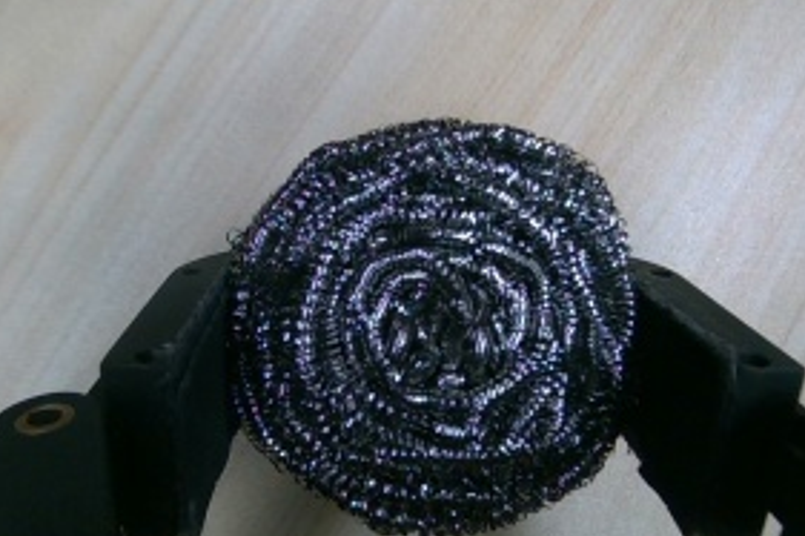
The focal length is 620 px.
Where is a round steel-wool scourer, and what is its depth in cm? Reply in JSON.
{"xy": [434, 288], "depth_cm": 6.9}
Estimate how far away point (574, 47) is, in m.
0.131
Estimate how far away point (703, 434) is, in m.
0.070
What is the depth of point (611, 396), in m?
0.071
